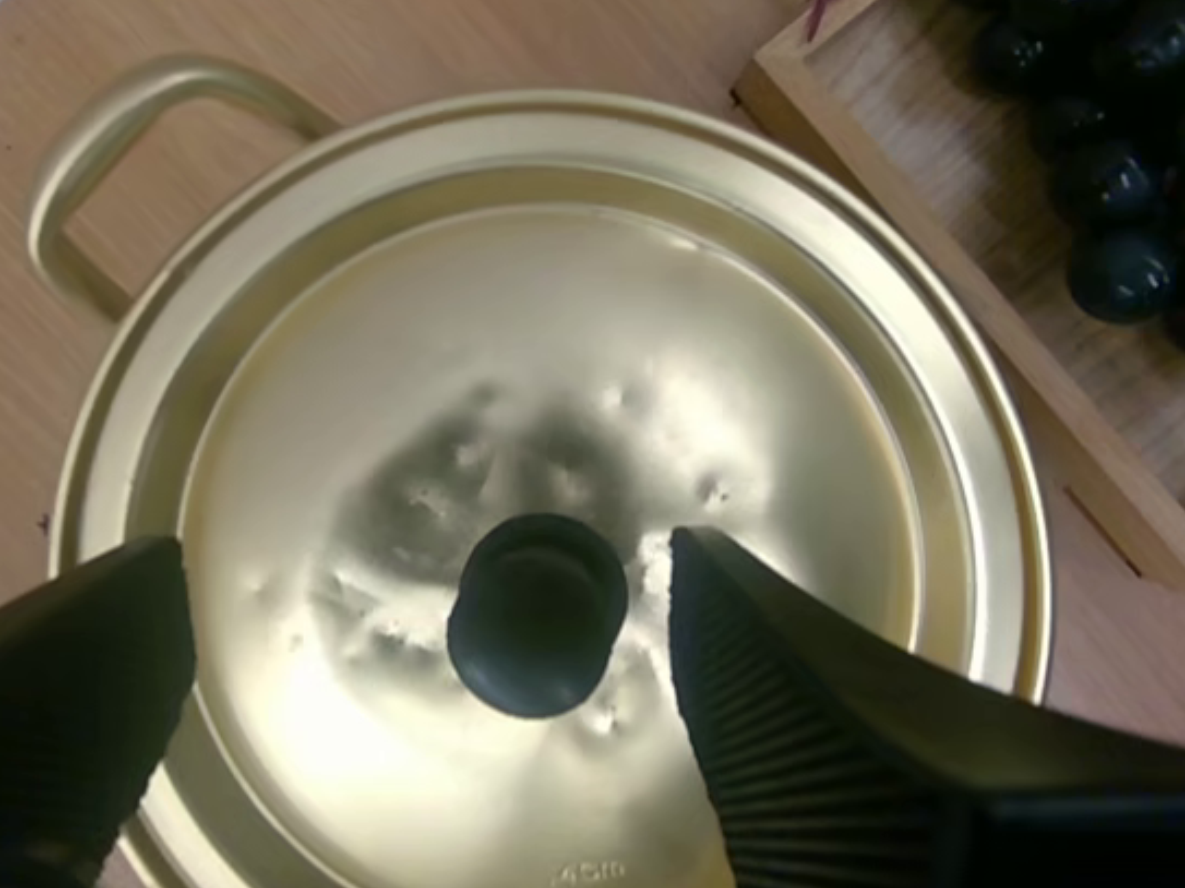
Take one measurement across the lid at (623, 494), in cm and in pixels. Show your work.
Physical size ≈ 16.5 cm
Edges: (62, 494), (1035, 494)
Size in the image = 1035 - 62 = 973 px
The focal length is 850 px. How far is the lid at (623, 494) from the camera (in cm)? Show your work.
Depth = focal length × physical size / size in the image = 850 × 16.5 / 973 = 14.4 cm
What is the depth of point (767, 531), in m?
0.143
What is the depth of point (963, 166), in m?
0.203
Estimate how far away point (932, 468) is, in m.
0.144
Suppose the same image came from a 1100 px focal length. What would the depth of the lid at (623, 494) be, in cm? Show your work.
Depth = focal length × physical size / size in the image = 1100 × 16.5 / 973 = 18.7 cm
